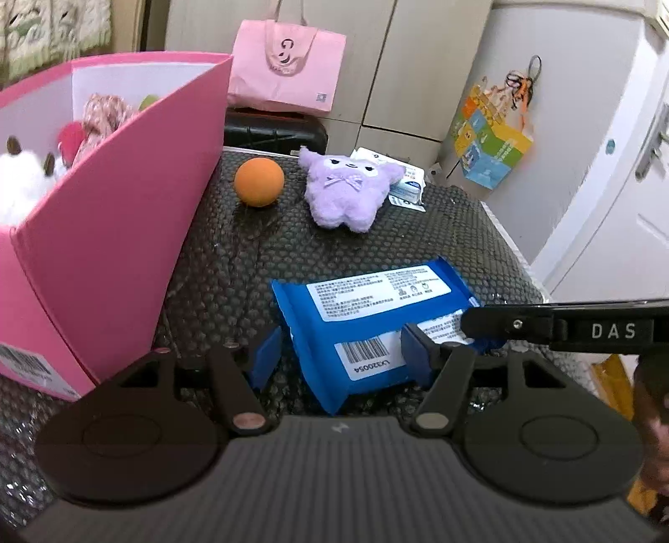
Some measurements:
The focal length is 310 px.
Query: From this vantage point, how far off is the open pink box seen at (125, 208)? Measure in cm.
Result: 9.6
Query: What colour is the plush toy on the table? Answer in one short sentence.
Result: The plush toy is light purple.
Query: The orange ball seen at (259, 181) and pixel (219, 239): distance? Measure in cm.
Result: 5.6
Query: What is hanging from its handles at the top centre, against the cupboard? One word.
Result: Bag
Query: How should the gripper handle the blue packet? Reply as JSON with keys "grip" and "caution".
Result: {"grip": "close gently on opposite sides of the packet", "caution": "avoid squeezing hard, as the soft wrapper could crumple or tear"}
